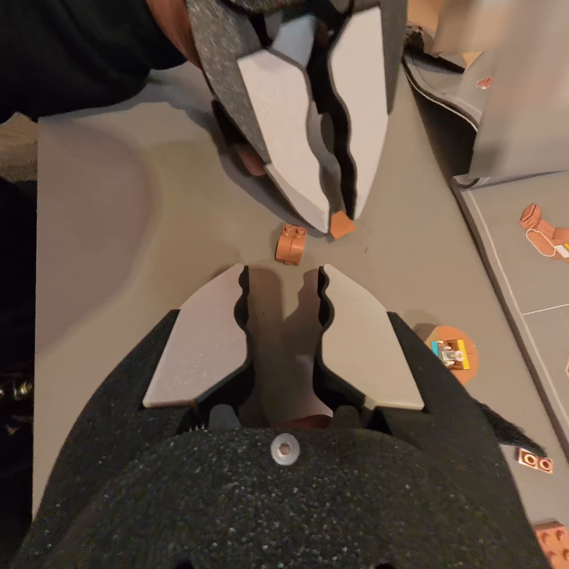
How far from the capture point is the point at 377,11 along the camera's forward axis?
103mm

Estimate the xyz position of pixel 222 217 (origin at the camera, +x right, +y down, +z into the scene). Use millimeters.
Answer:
(-45, -48, 173)

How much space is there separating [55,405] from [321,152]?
0.804 feet

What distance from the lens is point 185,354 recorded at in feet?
0.244

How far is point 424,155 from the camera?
0.182 meters

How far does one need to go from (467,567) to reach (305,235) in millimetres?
154

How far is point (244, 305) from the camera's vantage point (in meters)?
0.104

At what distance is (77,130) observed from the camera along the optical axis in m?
0.190

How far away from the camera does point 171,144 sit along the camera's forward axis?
0.187 meters

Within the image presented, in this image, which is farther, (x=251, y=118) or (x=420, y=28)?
(x=420, y=28)

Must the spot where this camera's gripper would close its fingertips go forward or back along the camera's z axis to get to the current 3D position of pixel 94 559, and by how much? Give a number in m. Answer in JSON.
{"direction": "back", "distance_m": 0.107}

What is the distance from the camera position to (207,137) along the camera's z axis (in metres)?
0.189

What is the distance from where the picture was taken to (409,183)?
0.581 ft

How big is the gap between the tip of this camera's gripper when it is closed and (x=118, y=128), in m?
0.181

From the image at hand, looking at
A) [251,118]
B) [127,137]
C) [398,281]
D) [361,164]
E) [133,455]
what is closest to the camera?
[133,455]

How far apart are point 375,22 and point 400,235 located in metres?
0.111

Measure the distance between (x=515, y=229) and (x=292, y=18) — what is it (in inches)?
7.23

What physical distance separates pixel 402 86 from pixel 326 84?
131 millimetres

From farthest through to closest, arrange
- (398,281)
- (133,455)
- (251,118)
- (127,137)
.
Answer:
(127,137) → (398,281) → (251,118) → (133,455)

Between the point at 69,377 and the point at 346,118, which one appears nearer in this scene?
the point at 346,118

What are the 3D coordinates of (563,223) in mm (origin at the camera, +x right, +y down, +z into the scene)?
(192, -42, 164)

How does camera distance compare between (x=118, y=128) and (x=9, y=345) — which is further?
(x=118, y=128)

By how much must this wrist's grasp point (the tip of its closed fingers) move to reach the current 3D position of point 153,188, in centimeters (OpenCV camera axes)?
(-9.7, -6.2, 3.4)

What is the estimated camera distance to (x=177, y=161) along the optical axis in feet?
0.601

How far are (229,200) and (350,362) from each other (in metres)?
0.147

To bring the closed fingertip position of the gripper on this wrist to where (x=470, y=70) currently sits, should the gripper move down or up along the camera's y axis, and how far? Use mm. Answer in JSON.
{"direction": "up", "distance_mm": 162}

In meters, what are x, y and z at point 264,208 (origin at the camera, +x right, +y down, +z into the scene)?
(-0.014, -0.056, 0.174)
